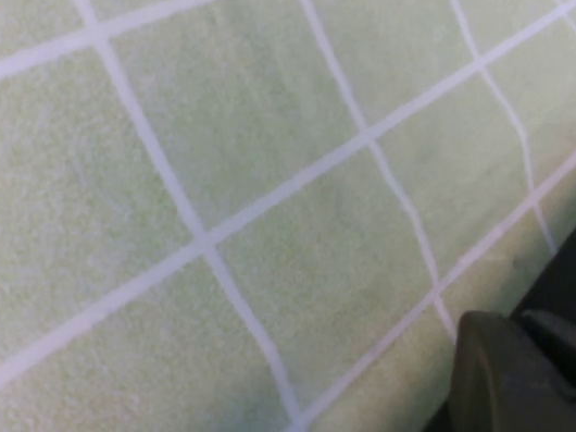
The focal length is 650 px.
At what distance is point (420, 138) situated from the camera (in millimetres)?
152

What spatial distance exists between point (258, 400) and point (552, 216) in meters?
0.105

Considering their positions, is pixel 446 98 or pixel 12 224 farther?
pixel 446 98

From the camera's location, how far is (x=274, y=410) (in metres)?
0.120

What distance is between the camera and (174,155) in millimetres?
114

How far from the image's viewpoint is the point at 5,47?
9.9 centimetres

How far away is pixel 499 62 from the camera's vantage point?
17.4 cm

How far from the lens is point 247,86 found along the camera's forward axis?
12.5 cm

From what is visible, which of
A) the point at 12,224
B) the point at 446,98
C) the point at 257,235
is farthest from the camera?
the point at 446,98

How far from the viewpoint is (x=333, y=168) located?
135 millimetres

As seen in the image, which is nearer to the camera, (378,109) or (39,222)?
(39,222)

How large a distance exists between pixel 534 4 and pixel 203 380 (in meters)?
0.142

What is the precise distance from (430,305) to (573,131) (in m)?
0.078

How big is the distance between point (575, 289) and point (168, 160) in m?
0.113

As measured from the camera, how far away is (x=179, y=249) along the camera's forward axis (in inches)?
4.42

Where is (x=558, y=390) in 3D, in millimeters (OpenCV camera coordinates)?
(34, 22, 84)

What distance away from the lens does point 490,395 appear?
8.1 cm

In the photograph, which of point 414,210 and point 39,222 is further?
point 414,210

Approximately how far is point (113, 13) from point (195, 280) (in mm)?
47

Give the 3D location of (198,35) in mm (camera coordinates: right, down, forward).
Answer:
(-16, -33, 120)

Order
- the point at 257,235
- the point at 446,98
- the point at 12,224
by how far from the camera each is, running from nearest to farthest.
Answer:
1. the point at 12,224
2. the point at 257,235
3. the point at 446,98

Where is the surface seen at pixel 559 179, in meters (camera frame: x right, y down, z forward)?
(0.074, -0.010, 0.185)
